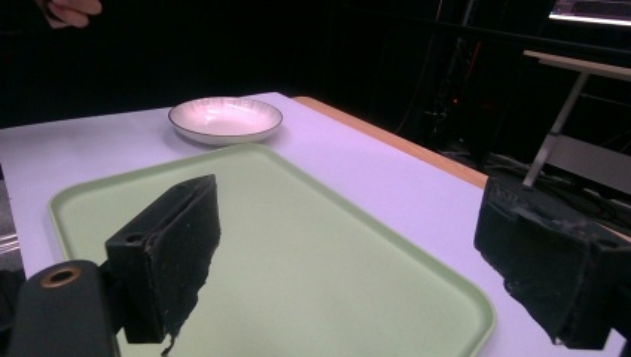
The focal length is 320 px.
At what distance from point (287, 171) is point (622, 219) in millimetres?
2066

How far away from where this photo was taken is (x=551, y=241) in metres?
0.066

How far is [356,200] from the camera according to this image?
411mm

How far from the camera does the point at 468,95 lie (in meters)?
2.051

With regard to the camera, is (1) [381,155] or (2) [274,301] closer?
(2) [274,301]

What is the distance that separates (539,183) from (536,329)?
196.6 cm

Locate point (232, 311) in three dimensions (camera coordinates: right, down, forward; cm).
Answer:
(-6.5, 10.6, 25.5)

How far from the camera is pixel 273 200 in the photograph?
1.277 feet

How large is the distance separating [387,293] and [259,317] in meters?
0.113

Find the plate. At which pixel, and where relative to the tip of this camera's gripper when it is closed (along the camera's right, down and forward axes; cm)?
(225, 116), offset (-17.3, -11.9, 48.0)

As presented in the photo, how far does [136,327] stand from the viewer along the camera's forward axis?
69mm

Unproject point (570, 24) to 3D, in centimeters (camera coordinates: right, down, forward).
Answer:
(113.4, -68.2, 142.4)

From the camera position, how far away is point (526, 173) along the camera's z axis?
6.290ft

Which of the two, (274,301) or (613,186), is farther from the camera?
(613,186)

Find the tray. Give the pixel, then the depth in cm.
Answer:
[298, 252], 32.0 cm

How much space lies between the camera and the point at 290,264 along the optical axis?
1.003ft

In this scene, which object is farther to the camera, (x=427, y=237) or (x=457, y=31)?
(x=457, y=31)

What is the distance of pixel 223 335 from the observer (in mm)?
238

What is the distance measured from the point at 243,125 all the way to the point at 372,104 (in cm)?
133.2
